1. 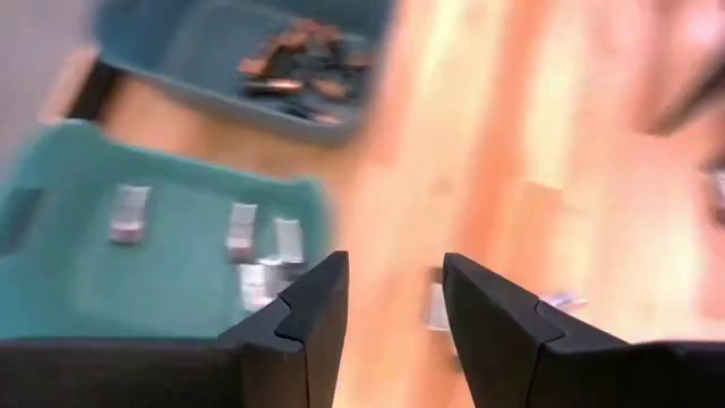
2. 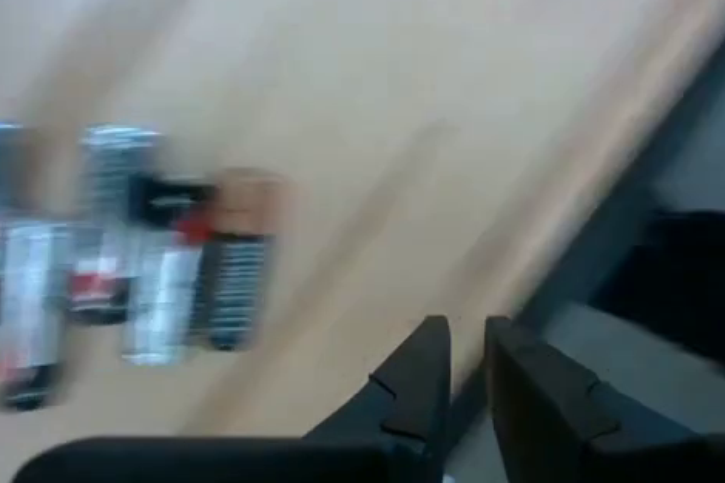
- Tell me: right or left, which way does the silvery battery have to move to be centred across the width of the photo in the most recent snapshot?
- right
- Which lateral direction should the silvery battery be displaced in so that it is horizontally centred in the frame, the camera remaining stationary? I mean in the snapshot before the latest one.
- right
